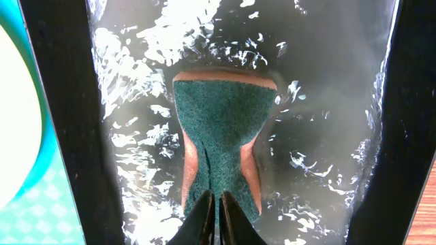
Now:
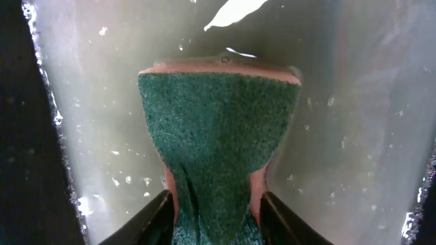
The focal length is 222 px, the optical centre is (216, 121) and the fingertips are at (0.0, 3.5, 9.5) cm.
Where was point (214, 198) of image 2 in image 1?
[220, 160]
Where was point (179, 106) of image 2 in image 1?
[199, 101]
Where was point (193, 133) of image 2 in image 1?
[208, 118]
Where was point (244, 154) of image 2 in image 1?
[240, 132]
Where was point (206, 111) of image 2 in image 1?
[217, 105]
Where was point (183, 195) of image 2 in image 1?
[201, 159]
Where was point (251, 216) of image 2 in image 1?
[241, 174]
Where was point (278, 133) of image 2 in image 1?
[262, 120]
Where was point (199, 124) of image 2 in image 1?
[212, 113]
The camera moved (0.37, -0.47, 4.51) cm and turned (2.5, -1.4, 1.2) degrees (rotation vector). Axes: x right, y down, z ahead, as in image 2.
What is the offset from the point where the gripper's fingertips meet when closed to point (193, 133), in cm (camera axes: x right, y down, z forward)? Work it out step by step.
Match in image 1: (208, 118)
Lens distortion: too large to triangulate
Depth ≈ 7.9 cm
Right of the camera = (x - centre x) × depth / focal length = (193 - 216) × 7.9 / 222 = -0.8 cm
Down from the camera = (y - centre y) × depth / focal length = (133 - 121) × 7.9 / 222 = 0.4 cm
From the fingertips = (right, down, depth) - fingertips = (-0.8, 0.4, 7.9) - (0.0, 3.5, 9.5) = (-0.8, -3.1, -1.6) cm
Would the fingertips close on that exact spot? no
